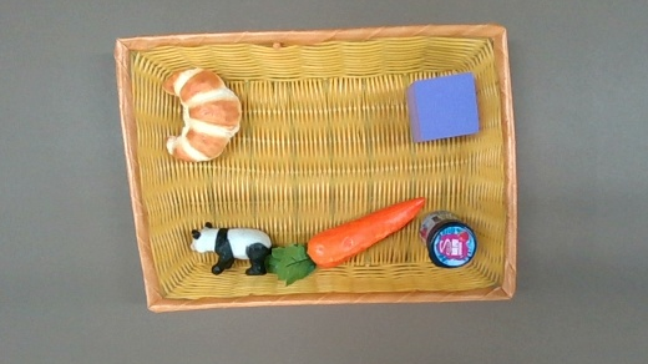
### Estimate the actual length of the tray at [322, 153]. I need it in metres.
0.396 metres.

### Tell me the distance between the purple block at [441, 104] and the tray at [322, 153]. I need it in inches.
5.8 inches.

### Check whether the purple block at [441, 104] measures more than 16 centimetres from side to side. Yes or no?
No.

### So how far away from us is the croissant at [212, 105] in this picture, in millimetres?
496 millimetres.

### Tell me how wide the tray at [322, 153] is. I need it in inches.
10.9 inches.

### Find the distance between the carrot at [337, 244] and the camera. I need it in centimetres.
53.0 centimetres.

